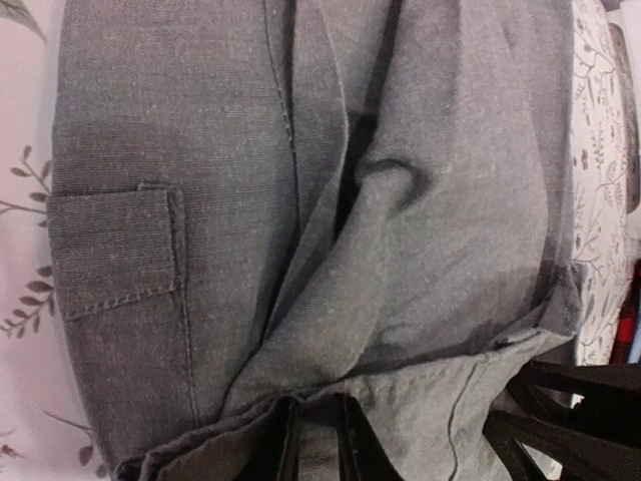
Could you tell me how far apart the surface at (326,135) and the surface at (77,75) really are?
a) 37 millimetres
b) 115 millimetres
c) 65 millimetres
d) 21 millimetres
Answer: c)
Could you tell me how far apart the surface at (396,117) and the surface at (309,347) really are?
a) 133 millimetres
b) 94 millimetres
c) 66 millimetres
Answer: c)
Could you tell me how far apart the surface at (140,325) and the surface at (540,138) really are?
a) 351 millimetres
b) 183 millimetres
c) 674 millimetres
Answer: b)
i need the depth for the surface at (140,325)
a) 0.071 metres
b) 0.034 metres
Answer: a)
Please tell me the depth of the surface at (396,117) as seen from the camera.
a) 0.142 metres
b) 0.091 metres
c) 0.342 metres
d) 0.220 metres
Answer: b)
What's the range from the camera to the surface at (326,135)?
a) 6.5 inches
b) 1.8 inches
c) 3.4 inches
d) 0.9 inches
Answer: c)
